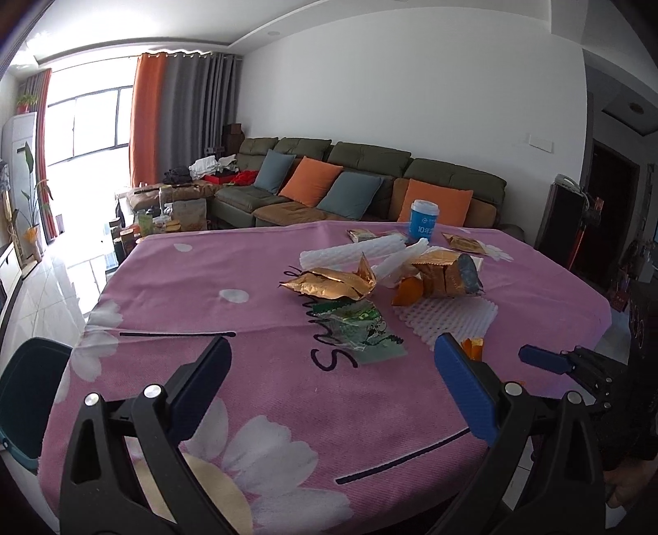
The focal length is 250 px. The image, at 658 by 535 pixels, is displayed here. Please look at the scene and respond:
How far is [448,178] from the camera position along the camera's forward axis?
1445 millimetres

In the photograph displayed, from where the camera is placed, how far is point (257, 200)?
184.5cm

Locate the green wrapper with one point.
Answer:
[361,329]

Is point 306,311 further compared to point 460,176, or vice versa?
point 460,176

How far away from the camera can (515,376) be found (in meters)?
0.18

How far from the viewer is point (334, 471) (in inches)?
4.51

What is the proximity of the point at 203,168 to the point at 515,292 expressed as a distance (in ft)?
10.03

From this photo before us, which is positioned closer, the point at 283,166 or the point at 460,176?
the point at 460,176

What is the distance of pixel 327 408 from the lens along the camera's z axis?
0.16 m

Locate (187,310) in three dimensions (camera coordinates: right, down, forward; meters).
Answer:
(-0.148, 0.045, 0.227)

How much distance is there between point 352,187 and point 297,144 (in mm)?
967

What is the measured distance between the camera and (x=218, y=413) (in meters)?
0.14

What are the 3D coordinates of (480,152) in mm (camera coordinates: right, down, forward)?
(1037, -788, 1407)

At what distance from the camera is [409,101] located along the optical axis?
1.62 metres

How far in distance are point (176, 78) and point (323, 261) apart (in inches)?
151.26

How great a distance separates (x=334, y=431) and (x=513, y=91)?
2039 millimetres

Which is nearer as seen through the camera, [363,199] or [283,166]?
[363,199]

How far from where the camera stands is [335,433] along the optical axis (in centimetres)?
13.9
